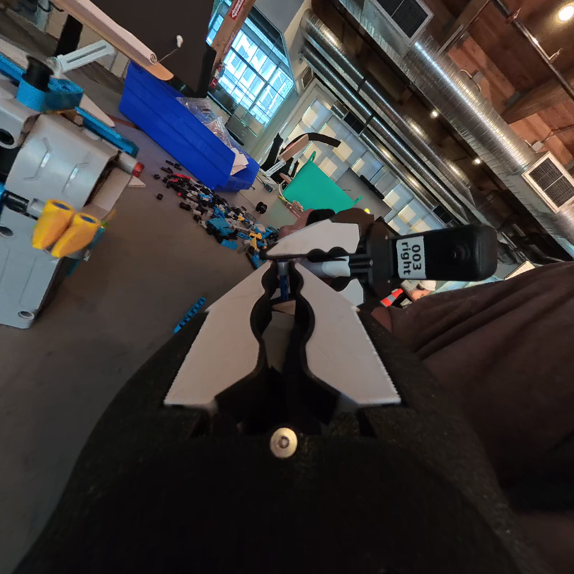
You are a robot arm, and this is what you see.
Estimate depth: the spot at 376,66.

4.15 m

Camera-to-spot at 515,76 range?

2.94 m

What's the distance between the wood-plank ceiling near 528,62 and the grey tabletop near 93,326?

4.57 m

